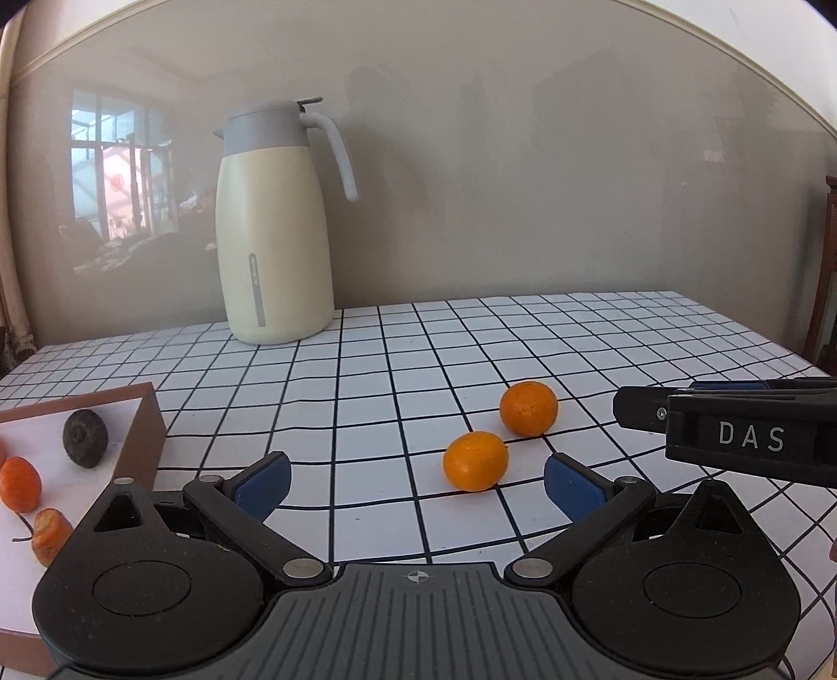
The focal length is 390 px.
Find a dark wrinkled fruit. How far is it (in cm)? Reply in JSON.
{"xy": [85, 433], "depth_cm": 20.6}
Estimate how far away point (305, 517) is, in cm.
19.6
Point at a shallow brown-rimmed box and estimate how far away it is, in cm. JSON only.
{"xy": [137, 449], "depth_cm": 19.4}
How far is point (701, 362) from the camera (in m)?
0.342
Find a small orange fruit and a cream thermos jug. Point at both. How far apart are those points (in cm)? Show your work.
Small orange fruit: at (475, 461), depth ≈ 20.0 cm
Cream thermos jug: at (271, 237), depth ≈ 37.0 cm
Gap in the image plane ≈ 25.6 cm
Depth gap = 37.0 - 20.0 = 17.0 cm
Straight-line distance = √(gap in the image plane² + depth gap²) = √(25.6² + 17.0²) = 30.7 cm
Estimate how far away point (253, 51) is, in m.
0.380
